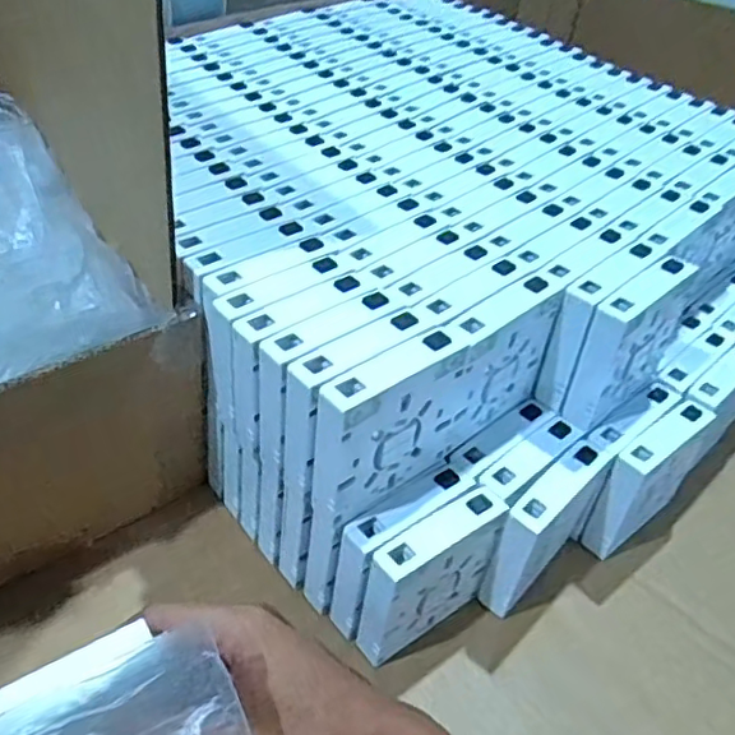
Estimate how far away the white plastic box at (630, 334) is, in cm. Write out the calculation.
Edge pixels: (670, 256), (582, 430)
True size ≈ 11.9 cm
Apparent size = √((670 − 582)² + (430 − 256)²) = 195 px
Focal length ≈ 740 px
Depth = focal length × true size ÷ apparent size = 740 × 11.9 ÷ 195 = 45.2 cm
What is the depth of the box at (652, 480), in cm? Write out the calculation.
Edge pixels: (703, 405), (588, 550)
True size ≈ 12.2 cm
Apparent size = √((703 − 588)² + (550 − 405)²) = 185 px
Depth = focal length × true size ÷ apparent size = 740 × 12.2 ÷ 185 = 48.8 cm
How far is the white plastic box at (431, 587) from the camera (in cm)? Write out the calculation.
Edge pixels: (359, 621), (505, 515)
True size ≈ 10.3 cm
Apparent size = √((505 − 359)² + (621 − 515)²) = 180 px
Depth = focal length × true size ÷ apparent size = 740 × 10.3 ÷ 180 = 42.3 cm
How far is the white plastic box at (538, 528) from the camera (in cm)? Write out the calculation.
Edge pixels: (606, 449), (478, 599)
True size ≈ 12.0 cm
Apparent size = √((606 − 478)² + (599 − 449)²) = 197 px
Depth = focal length × true size ÷ apparent size = 740 × 12.0 ÷ 197 = 45.1 cm
